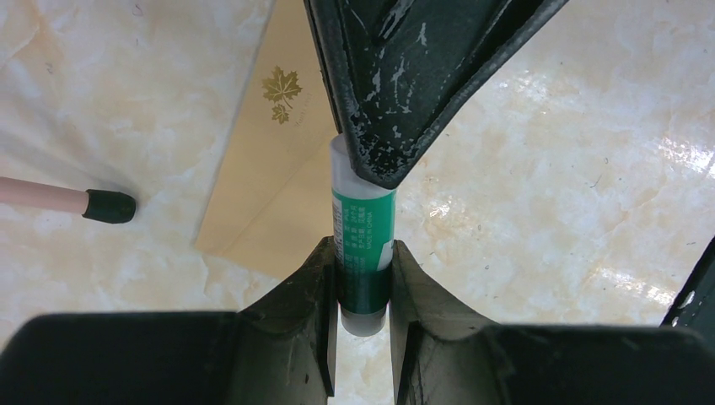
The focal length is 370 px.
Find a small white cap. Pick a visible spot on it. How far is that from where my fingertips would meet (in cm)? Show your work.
Where the fingertips would meet: at (363, 250), depth: about 14.9 cm
Small white cap: at (363, 325), depth: about 12.8 cm
Forward = object depth - fingertip depth = 12.8 - 14.9 = -2.1 cm
Right of the fingertips: about 0.0 cm
Down from the fingertips: about 2.4 cm
Distance = sqrt(forward^2 + right^2 + down^2) = sqrt((-2.1)^2 + 0.0^2 + 2.4^2) = 3.2 cm
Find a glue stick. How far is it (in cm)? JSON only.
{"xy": [363, 202], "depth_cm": 9.9}
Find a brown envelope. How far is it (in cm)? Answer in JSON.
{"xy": [266, 224], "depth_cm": 23.7}
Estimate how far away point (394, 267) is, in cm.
11.8
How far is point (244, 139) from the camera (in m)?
0.23
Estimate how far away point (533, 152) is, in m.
0.23
